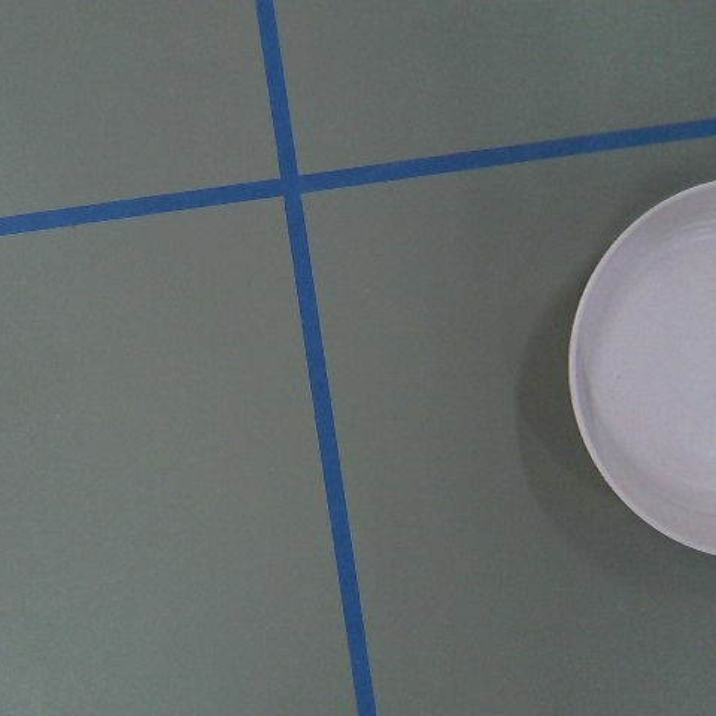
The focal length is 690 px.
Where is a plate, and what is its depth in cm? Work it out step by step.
Position in the image: (658, 321)
Endpoints: (656, 206), (656, 528)
Size in the image = 528 − 206 = 322 px
Physical size ≈ 16.6 cm
Depth = focal length × physical size ÷ size in the image = 690 × 16.6 ÷ 322 = 35.6 cm
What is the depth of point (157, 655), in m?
0.383
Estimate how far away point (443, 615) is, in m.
0.383
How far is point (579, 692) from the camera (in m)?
0.382
